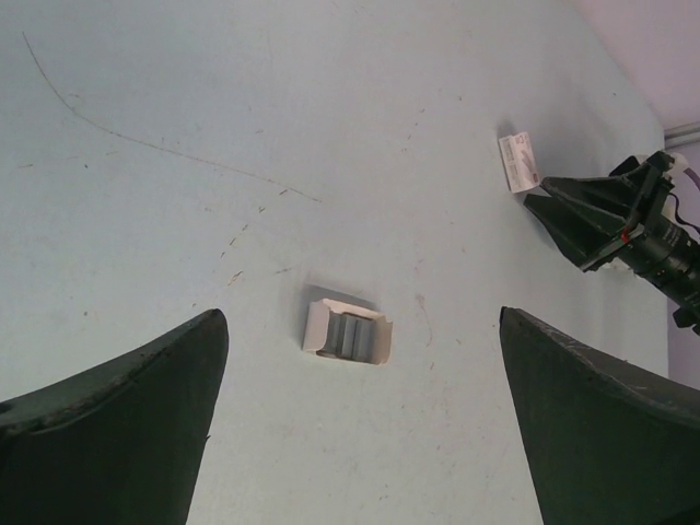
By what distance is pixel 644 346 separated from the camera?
666 millimetres

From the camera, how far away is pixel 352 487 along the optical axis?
30.1cm

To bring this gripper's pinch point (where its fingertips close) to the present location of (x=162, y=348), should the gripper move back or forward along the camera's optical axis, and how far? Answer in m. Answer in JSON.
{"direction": "back", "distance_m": 0.039}

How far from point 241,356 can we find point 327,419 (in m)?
0.073

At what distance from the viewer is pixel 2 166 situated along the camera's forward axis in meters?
0.198

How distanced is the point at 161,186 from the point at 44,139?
5.2 centimetres

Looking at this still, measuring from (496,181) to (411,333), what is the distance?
0.601ft

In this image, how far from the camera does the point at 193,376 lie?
12.2cm

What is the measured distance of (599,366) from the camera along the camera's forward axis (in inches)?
3.67

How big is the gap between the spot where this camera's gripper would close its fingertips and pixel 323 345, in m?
0.124

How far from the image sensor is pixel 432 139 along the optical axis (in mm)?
383

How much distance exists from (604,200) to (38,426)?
46.3 centimetres

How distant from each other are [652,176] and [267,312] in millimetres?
388

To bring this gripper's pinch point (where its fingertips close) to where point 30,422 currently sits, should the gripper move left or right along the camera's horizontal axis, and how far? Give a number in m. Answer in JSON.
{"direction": "left", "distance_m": 0.049}

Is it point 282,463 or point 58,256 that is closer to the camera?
point 58,256

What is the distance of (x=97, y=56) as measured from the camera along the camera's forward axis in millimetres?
225

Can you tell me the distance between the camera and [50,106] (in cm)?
21.1

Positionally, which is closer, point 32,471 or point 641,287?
point 32,471

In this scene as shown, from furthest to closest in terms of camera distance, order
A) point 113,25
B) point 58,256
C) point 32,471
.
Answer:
point 113,25 → point 58,256 → point 32,471

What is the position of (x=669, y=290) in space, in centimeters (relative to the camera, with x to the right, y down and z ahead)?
(29.8, 2.6, 42.3)

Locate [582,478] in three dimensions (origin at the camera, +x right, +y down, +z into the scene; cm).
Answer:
(4.7, 4.3, 9.2)

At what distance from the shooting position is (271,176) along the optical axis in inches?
11.07

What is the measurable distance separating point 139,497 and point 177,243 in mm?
165

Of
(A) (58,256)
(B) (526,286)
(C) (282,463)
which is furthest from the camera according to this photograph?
(B) (526,286)

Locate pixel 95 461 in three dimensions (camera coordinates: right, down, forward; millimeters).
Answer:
(-43, 33, 80)

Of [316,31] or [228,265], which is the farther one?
[316,31]

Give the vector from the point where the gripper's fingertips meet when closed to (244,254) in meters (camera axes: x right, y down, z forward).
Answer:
(-0.063, -0.023, 0.116)
